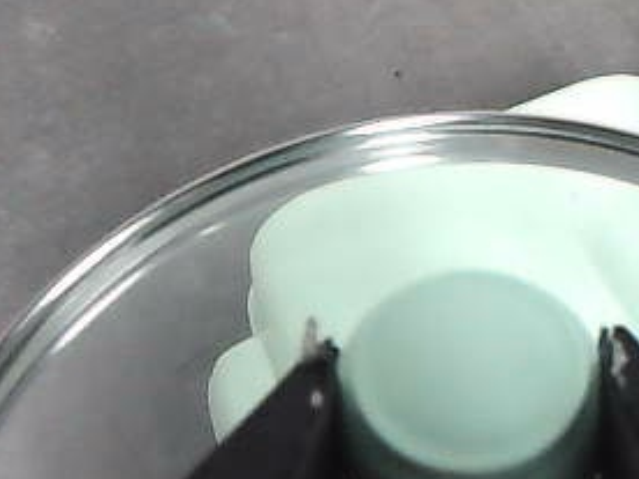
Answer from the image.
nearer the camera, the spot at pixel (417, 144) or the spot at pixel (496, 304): spot at pixel (496, 304)
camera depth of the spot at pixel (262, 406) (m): 0.107
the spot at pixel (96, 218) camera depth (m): 0.449
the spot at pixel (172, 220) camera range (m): 0.179
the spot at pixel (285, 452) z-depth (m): 0.098
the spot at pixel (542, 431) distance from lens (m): 0.105
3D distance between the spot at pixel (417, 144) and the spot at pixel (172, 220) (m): 0.043
